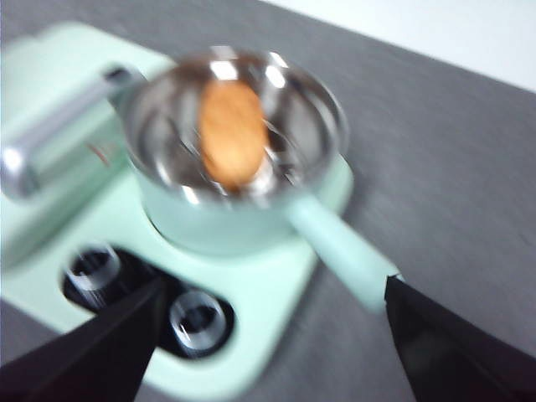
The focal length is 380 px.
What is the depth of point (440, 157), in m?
0.463
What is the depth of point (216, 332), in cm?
25.2
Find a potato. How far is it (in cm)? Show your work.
Location: (234, 134)
Edge pixels: (199, 137), (267, 132)
Size in the image = √((267 − 199)² + (137 − 132)²) = 68 px
True size ≈ 4.9 cm
Depth = focal length × true size / size in the image = 380 × 4.9 / 68 = 27.4 cm
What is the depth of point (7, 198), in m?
0.266
